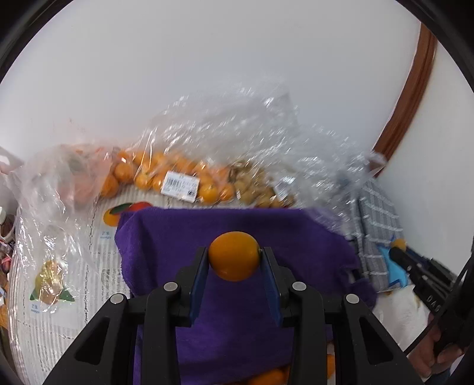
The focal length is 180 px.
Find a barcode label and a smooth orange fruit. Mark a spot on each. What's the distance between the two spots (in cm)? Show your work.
Barcode label: pixel (181, 186), depth ~ 27.5 cm
Smooth orange fruit: pixel (234, 258), depth ~ 11.3 cm
Gap in the image plane ~ 10.4 cm
Depth gap = 27.5 - 11.3 = 16.2 cm
Straight-line distance = sqrt(gap in the image plane**2 + depth gap**2) = sqrt(10.4**2 + 16.2**2) = 19.3 cm
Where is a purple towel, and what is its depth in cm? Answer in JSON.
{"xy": [234, 341], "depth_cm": 16.6}
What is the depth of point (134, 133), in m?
0.29
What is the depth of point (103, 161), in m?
0.23
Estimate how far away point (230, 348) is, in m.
0.16
